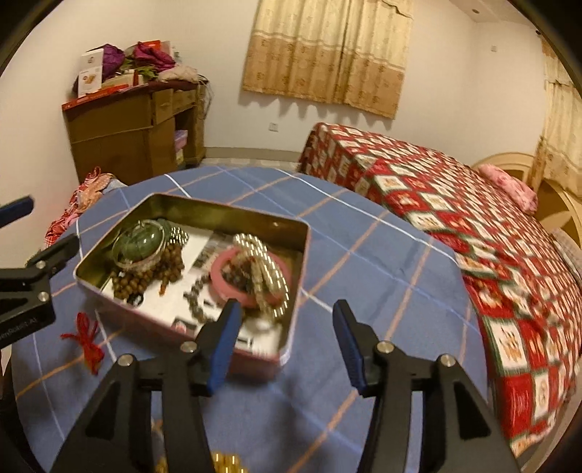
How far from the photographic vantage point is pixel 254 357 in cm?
12.0

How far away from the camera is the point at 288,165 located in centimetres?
207.2

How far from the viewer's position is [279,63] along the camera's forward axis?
144.1 cm

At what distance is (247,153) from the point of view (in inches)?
81.02

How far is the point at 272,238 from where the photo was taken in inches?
9.94

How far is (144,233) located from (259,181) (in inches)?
8.94

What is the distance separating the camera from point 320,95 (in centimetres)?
166.1

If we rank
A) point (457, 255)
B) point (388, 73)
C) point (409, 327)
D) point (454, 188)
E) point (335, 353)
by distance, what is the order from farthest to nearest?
point (388, 73) > point (454, 188) > point (457, 255) > point (409, 327) > point (335, 353)

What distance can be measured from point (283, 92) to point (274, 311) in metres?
2.050

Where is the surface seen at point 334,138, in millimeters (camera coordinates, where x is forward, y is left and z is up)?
(865, -220, 475)

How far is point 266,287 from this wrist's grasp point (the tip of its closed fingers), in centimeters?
4.2

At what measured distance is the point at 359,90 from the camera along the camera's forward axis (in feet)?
5.266

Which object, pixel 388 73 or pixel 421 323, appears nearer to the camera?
pixel 421 323

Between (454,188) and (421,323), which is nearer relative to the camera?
(421,323)

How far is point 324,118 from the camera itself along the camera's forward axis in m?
1.886

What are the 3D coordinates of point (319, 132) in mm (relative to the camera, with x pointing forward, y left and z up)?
(1097, -193, 636)

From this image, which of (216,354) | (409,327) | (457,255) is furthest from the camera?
(457,255)

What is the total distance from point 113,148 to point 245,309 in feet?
3.835

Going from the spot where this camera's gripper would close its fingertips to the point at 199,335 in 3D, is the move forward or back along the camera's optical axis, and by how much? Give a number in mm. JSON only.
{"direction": "back", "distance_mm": 47}

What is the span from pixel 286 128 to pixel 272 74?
578 millimetres

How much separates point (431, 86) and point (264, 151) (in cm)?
203.8

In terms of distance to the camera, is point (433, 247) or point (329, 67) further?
point (329, 67)

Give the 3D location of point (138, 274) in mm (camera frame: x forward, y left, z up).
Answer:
(179, 139, -25)

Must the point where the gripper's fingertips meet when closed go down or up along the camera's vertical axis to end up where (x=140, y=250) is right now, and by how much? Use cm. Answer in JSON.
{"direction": "up", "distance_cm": 3.4}

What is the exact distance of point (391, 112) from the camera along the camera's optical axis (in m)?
1.759

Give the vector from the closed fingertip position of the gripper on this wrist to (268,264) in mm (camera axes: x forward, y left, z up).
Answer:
(40, 12, 24)

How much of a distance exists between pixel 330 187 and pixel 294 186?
6.9cm
